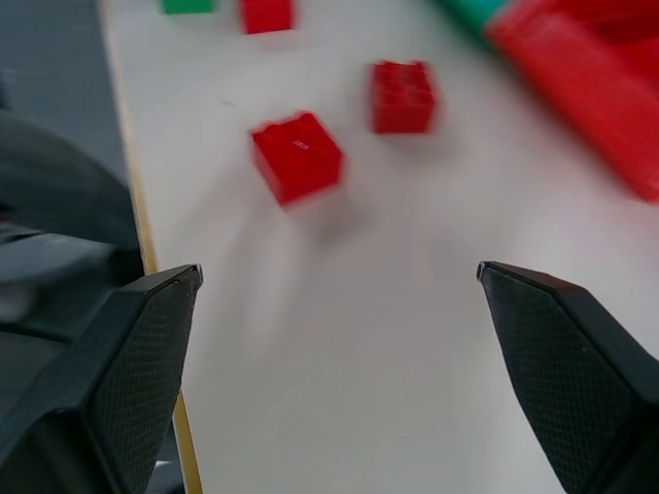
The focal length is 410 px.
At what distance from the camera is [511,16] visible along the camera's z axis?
8.08 inches

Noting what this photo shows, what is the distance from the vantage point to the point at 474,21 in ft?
0.729

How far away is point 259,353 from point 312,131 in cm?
9.8

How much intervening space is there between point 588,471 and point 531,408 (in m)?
0.017

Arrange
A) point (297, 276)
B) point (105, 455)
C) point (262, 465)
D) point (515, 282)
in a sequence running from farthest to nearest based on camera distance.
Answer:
point (297, 276) → point (262, 465) → point (515, 282) → point (105, 455)

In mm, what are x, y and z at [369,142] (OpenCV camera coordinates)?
(23, -51, 205)

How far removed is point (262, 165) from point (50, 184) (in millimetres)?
364

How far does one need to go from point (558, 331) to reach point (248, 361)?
0.104m

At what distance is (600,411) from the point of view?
2.45 inches

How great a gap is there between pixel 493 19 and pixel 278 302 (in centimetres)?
18.3

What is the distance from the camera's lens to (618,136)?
0.588ft

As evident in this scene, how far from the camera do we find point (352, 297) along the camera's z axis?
0.162 metres

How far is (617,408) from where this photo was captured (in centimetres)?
5.9

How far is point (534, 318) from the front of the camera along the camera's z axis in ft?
0.262

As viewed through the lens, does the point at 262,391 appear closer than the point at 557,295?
No

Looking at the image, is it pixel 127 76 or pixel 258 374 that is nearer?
pixel 258 374

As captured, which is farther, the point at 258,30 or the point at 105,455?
the point at 258,30

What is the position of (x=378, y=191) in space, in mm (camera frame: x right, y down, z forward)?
(26, -24, 190)

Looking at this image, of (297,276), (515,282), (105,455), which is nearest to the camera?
(105,455)

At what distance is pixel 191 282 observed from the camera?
9.7 centimetres

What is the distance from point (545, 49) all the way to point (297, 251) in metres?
0.156

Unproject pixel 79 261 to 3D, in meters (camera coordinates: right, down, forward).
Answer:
(-0.497, 0.037, 0.829)

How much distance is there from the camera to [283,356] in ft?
0.485
